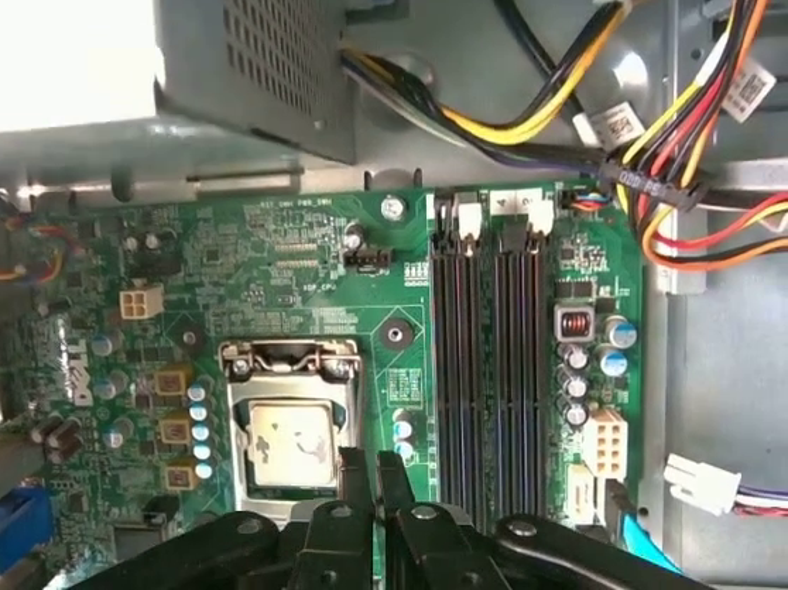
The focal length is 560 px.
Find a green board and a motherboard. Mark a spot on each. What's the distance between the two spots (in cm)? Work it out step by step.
Green board: pixel (266, 275), depth ≈ 19.3 cm
Motherboard: pixel (218, 342), depth ≈ 19.9 cm
Offset across the image ≈ 3.0 cm
Depth offset = 19.9 - 19.3 = 0.6 cm
Total distance = √(offset across the image² + depth offset²) = √(3.0² + 0.6²) = 3.1 cm
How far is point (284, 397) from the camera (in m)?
0.192
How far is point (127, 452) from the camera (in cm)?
21.0
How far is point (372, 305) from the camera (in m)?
0.189
